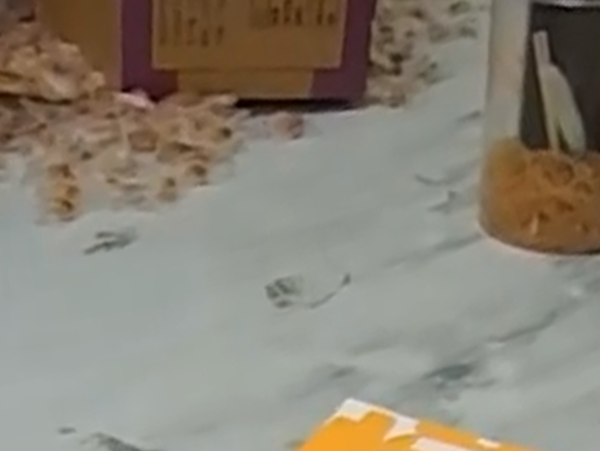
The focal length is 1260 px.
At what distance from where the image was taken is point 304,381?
0.789 meters

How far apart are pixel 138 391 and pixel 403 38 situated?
2.069 ft

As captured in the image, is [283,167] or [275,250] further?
[283,167]

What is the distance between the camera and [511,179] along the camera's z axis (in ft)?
3.035

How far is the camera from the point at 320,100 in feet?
3.801

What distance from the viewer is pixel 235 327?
84.0 cm

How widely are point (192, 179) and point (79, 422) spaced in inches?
13.95

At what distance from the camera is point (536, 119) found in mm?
948

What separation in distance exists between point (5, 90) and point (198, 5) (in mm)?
184

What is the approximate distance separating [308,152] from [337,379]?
351mm

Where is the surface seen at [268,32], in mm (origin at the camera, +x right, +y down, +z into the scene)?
(-28, -166, 1113)

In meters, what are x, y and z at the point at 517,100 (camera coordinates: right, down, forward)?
(0.159, -0.090, 0.954)

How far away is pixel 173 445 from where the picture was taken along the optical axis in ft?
2.383

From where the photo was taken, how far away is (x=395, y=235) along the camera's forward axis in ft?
3.151

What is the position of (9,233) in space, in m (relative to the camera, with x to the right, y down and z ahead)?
(-0.225, 0.006, 0.966)

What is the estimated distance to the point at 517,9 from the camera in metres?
0.923

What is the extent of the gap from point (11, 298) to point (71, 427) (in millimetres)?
163

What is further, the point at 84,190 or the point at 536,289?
the point at 84,190

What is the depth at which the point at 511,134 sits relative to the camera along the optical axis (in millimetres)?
974

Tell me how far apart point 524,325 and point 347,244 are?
164 millimetres
